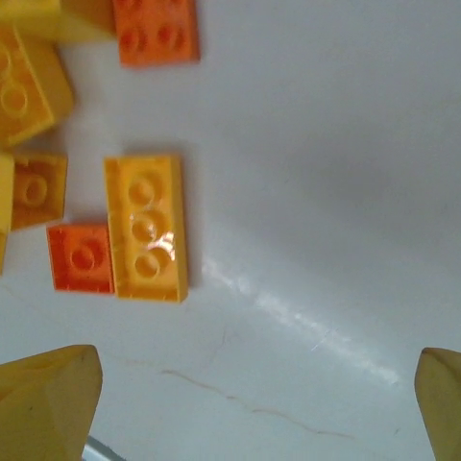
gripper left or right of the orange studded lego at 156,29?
right
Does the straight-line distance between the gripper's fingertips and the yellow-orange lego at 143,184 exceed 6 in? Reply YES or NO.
NO
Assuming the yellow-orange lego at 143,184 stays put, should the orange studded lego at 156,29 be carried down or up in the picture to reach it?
down
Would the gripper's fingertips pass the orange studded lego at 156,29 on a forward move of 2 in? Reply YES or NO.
NO
